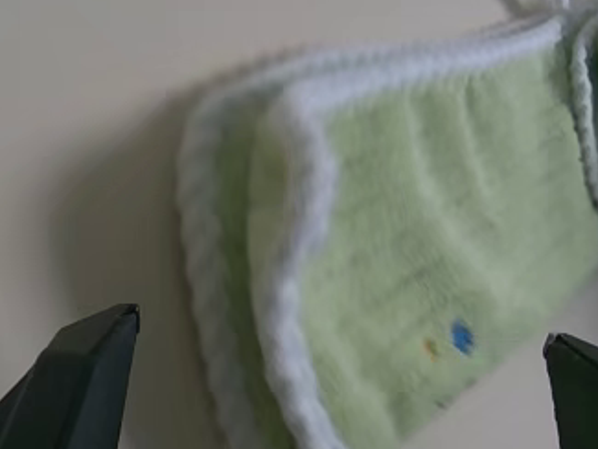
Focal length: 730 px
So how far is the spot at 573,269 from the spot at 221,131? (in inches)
7.3 inches
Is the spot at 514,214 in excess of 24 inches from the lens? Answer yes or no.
No
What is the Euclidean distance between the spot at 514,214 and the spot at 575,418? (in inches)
6.7 inches
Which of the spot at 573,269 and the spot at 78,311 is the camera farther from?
The spot at 573,269
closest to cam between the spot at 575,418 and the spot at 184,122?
The spot at 575,418
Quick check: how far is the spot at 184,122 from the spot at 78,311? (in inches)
2.3 inches
